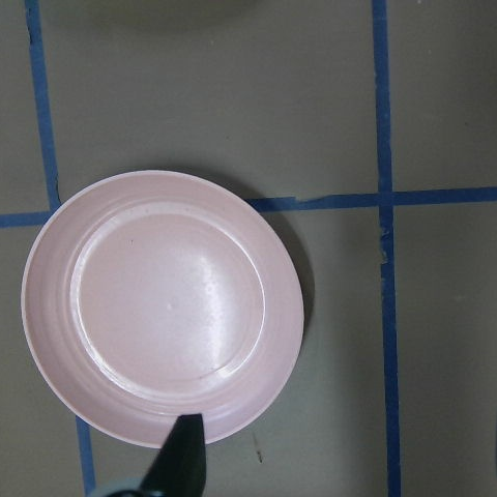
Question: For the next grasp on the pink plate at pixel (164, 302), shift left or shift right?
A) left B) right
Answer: A

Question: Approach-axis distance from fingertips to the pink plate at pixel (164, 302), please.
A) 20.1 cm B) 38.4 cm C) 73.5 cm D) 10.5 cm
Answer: A

